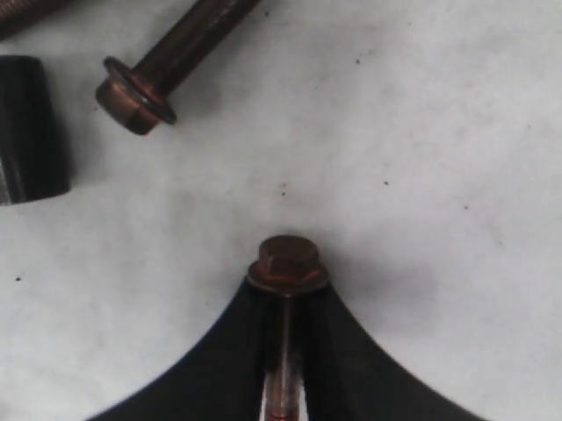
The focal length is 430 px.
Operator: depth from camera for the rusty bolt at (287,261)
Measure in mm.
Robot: 105mm.
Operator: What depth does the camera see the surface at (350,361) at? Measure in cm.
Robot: 7.5cm.
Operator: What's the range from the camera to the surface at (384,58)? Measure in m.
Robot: 0.106m.
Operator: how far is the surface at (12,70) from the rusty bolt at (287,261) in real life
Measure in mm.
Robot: 76mm.
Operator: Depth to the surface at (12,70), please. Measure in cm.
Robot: 9.7cm.
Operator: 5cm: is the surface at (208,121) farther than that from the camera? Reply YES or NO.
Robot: YES.
